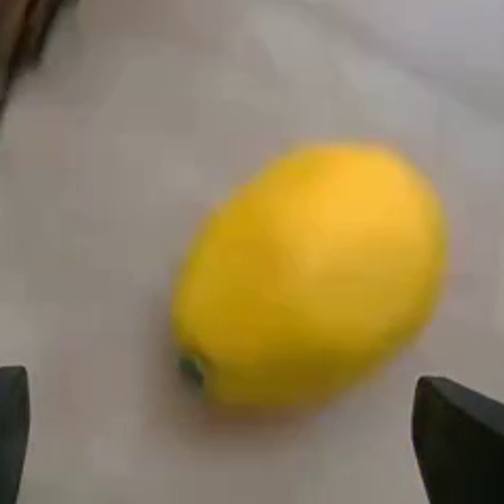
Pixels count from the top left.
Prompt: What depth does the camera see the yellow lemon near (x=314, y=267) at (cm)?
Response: 12.6 cm

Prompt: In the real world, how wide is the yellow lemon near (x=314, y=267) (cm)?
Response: 4.3 cm

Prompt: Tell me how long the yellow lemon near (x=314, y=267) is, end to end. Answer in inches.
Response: 2.5 in

